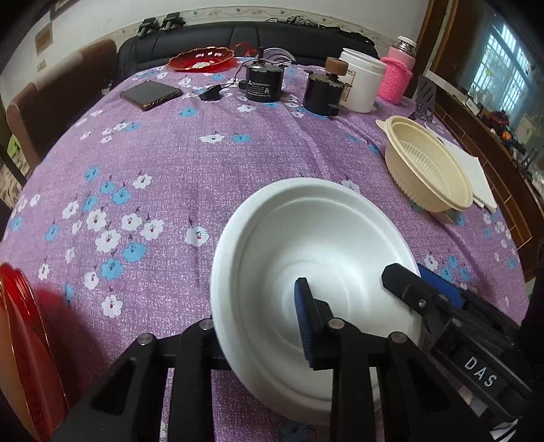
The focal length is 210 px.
Query: Estimate how far from the lens the spot at pixel (111,149) is.
(A) 0.191 m
(B) 0.101 m
Result: (A) 0.191 m
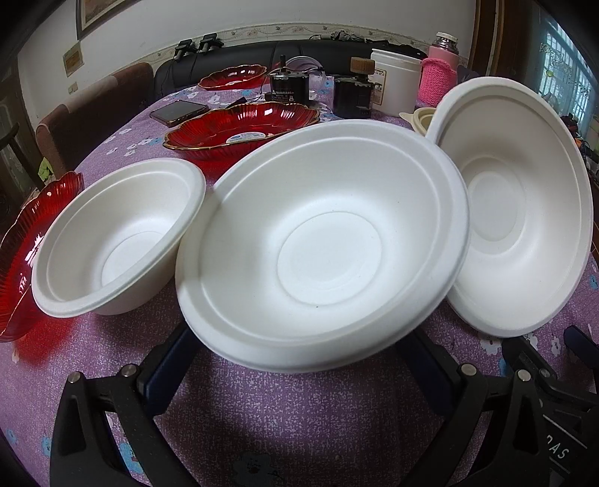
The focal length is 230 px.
Query: Estimate how far from the lens the spot at pixel (349,414) is.
(A) 0.539 m
(B) 0.291 m
(C) 0.157 m
(D) 0.085 m
Result: (D) 0.085 m
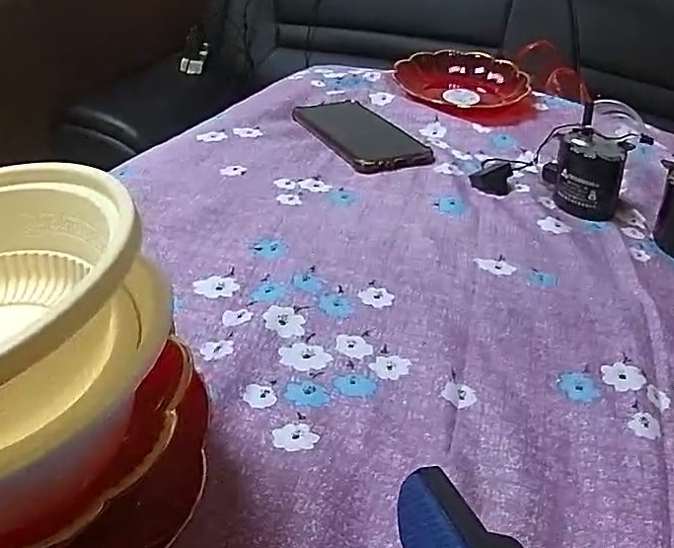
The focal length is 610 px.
Query: Estimate how far from the lens the spot at pixel (322,260) is.
(A) 0.390 m
(B) 0.189 m
Result: (A) 0.390 m
